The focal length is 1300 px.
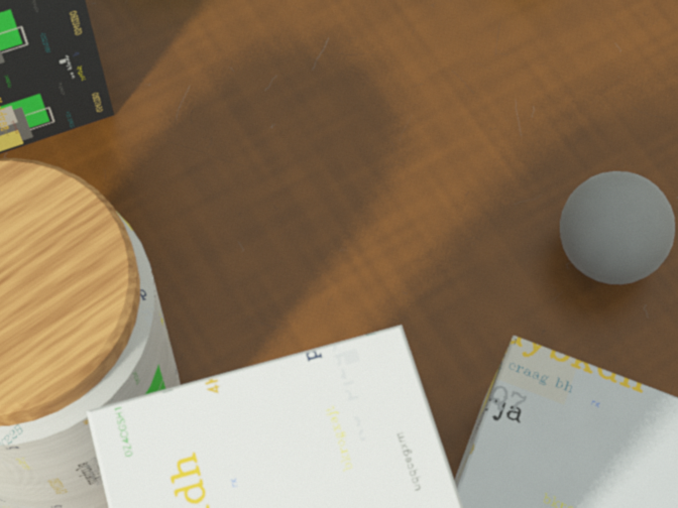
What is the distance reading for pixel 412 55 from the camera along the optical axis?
56.1 cm

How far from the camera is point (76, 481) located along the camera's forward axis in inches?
16.67

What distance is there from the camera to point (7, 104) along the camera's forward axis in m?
0.505

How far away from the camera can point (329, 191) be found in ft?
1.751

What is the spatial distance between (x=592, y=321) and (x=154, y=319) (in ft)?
0.648

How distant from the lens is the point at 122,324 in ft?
1.210

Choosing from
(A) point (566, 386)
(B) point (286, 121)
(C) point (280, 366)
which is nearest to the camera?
(C) point (280, 366)

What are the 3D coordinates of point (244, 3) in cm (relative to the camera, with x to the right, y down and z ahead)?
(-4.1, -10.9, 56.9)

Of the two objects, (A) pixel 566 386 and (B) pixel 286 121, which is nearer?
(A) pixel 566 386

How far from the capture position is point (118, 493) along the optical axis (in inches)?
10.74

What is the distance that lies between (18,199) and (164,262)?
14.1 centimetres

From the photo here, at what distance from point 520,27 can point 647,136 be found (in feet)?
0.242

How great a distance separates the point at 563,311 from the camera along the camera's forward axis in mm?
516

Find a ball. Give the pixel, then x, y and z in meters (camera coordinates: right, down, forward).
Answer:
(617, 228), at (0.104, -0.010, 0.485)

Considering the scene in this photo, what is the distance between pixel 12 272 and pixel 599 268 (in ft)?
0.747

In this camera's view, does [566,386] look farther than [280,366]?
Yes

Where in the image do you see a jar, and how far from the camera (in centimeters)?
(28, 328), 36.6 centimeters

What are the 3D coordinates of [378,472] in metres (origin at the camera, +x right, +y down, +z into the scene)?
(0.008, 0.046, 0.276)

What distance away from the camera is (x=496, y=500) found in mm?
410
